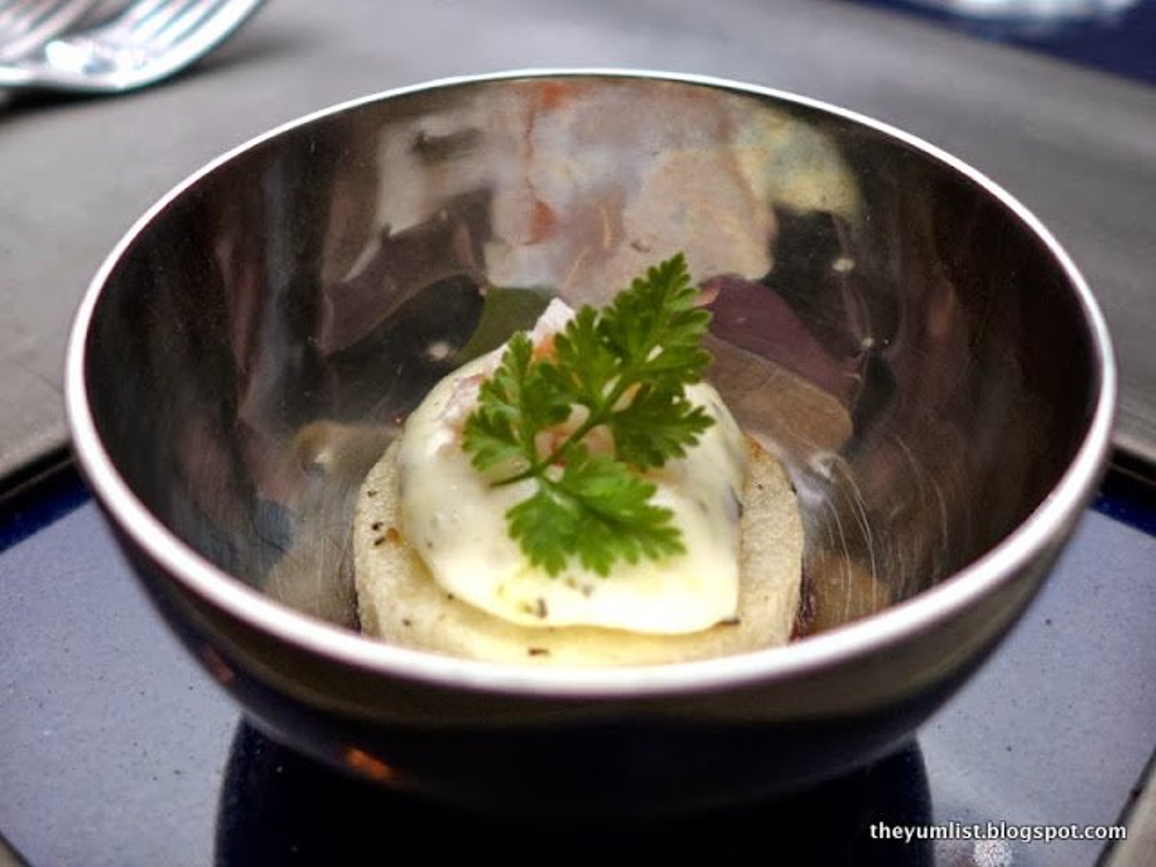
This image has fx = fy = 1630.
The white sauce is how far from the camera?
=> 17.1cm
The green herb garnish is how far from the camera?
=> 18.2cm
The toasted bread round is how far from the camera?
=> 17.3cm
The surface at (835, 223) is how far from the camera?
=> 21.6cm
The surface at (882, 170) is how far from the camera?
=> 20.8cm
